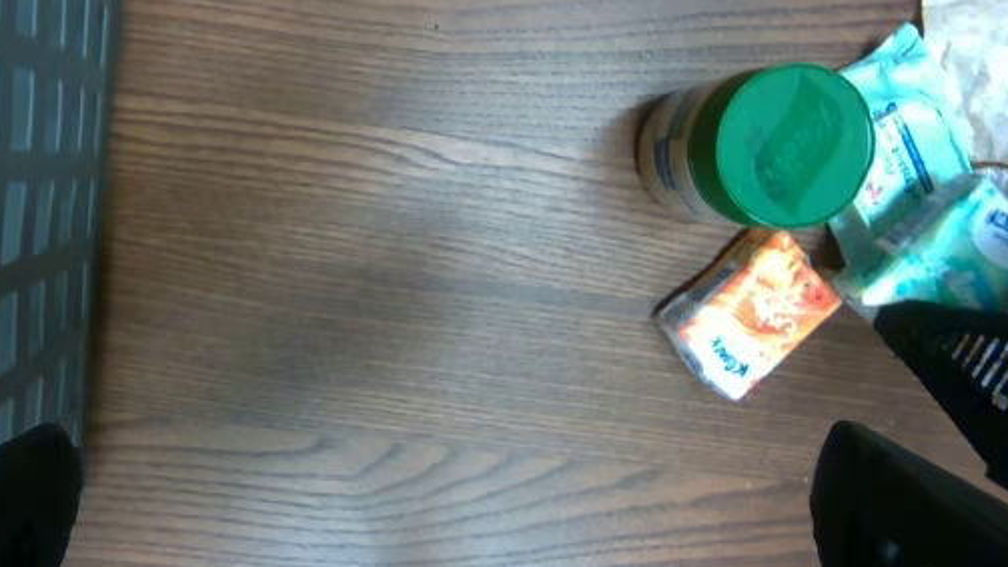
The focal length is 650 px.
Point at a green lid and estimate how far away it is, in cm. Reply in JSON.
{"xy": [780, 139], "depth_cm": 23.9}
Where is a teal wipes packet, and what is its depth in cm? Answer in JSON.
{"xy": [900, 81], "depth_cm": 32.5}
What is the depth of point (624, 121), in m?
0.335
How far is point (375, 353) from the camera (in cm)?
33.8
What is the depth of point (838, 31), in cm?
33.6
